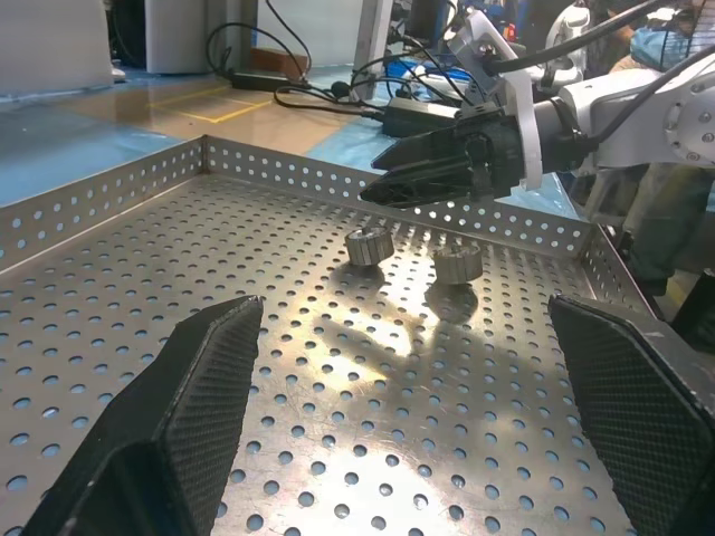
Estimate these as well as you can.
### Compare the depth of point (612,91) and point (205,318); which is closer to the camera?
point (205,318)

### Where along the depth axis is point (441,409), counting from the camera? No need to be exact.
approximately 9 in

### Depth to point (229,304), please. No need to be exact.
approximately 4 in

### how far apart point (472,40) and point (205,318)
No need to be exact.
approximately 11 in

